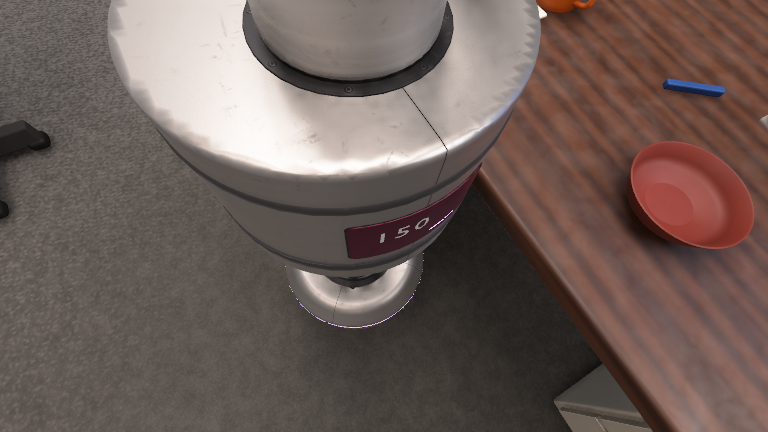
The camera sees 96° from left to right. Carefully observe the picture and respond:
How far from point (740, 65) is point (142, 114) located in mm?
1920

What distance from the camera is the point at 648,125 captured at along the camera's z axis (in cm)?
64.6

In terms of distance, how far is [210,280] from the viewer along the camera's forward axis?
4.013ft

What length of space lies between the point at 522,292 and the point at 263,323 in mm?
910

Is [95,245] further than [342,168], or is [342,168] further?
[95,245]

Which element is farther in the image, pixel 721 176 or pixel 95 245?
pixel 95 245

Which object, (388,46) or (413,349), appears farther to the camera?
(413,349)

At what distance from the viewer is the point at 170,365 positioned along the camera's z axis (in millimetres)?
1111

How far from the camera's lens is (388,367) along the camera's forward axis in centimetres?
114.0

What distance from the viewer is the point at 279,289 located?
122.3cm

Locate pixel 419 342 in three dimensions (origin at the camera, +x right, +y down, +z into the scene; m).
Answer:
(0.119, 0.424, 1.176)

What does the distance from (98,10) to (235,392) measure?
192.1 centimetres

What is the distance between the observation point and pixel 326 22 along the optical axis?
202 mm

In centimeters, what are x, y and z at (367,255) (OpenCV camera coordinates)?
(-1.7, 4.1, 36.8)

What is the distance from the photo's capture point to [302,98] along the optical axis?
238 mm

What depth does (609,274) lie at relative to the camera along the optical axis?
0.53 m

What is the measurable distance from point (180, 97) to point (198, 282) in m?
1.15

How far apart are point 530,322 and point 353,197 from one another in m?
1.18

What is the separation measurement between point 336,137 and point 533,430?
1.23m

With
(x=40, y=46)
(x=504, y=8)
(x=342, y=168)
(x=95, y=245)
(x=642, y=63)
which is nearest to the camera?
(x=342, y=168)

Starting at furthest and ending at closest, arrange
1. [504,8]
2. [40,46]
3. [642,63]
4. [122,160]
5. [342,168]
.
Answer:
1. [40,46]
2. [122,160]
3. [642,63]
4. [504,8]
5. [342,168]

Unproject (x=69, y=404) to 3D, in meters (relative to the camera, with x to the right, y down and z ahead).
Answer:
(-0.946, 0.567, 1.055)

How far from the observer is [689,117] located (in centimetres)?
65.8
